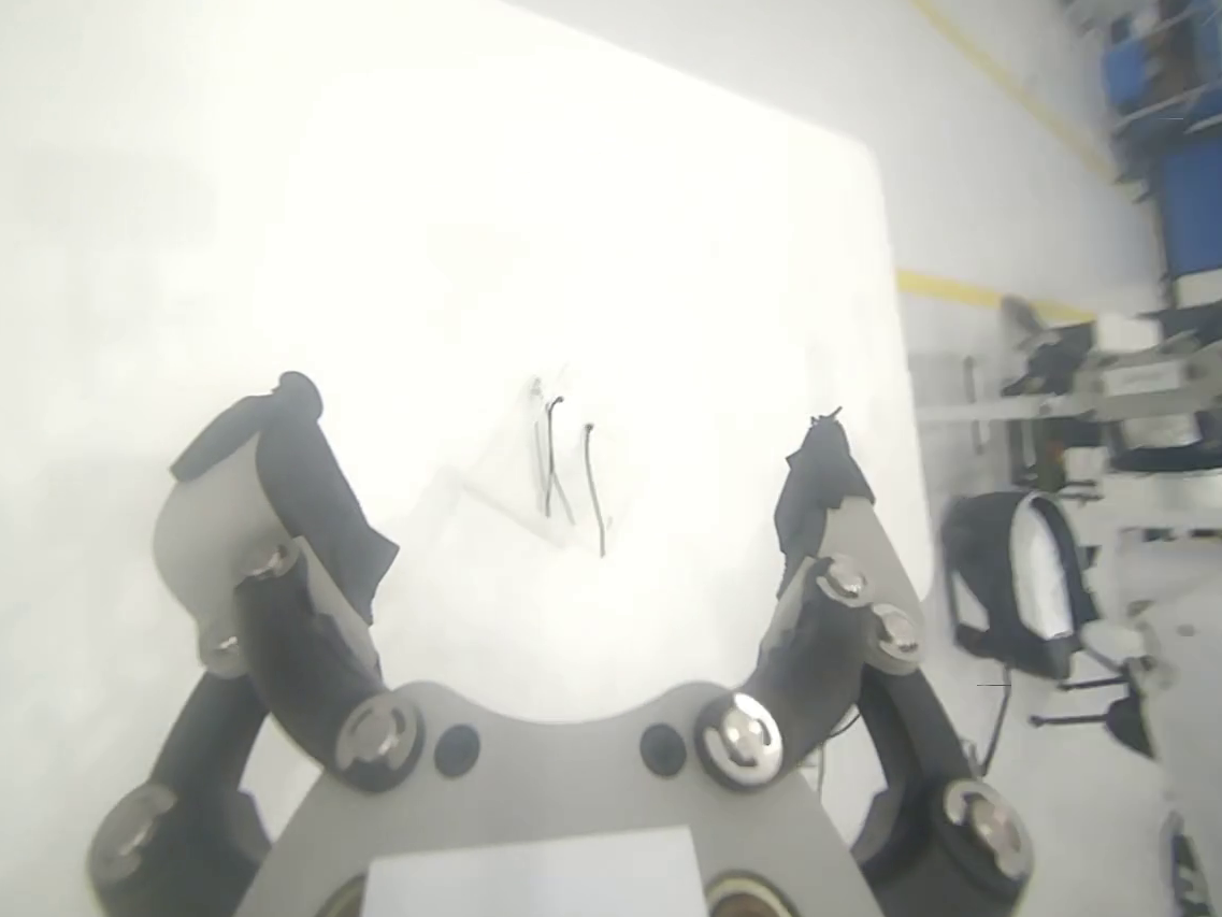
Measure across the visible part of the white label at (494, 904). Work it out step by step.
Actual size ≈ 3.4 cm
Edges: (360, 904), (705, 904)
Size in the image = 705 − 360 = 345 px
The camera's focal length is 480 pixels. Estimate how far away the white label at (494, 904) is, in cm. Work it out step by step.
Depth = focal length × actual size / size in the image = 480 × 3.4 / 345 = 4.7 cm
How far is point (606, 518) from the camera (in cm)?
35.7
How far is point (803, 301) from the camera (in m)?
0.524
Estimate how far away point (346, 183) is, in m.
0.279
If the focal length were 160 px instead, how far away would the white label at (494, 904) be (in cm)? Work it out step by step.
Depth = focal length × actual size / size in the image = 160 × 3.4 / 345 = 1.6 cm
